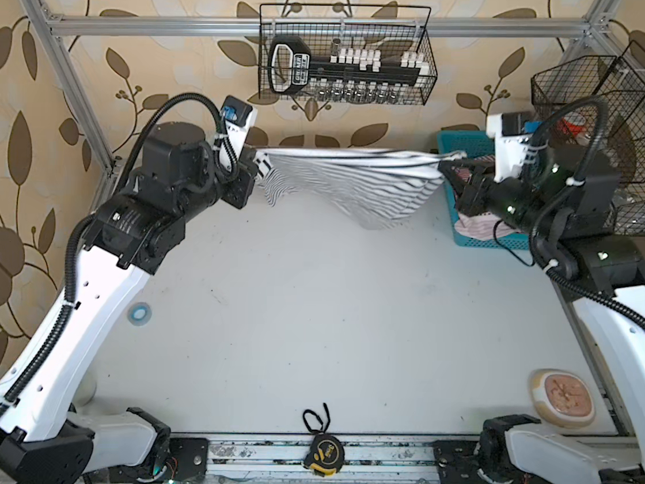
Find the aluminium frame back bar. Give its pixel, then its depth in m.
(48, 27), 0.928 m
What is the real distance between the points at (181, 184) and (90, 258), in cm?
12.1
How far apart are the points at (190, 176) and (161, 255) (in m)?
0.093
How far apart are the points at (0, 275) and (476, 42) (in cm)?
113.3
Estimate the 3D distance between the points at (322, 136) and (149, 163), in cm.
79.9
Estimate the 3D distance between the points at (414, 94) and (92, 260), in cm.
71.2
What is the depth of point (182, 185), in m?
0.470
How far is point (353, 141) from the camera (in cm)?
121.9
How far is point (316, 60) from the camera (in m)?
0.843
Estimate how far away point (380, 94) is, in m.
0.893
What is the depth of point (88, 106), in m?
1.118
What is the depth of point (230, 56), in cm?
100.1
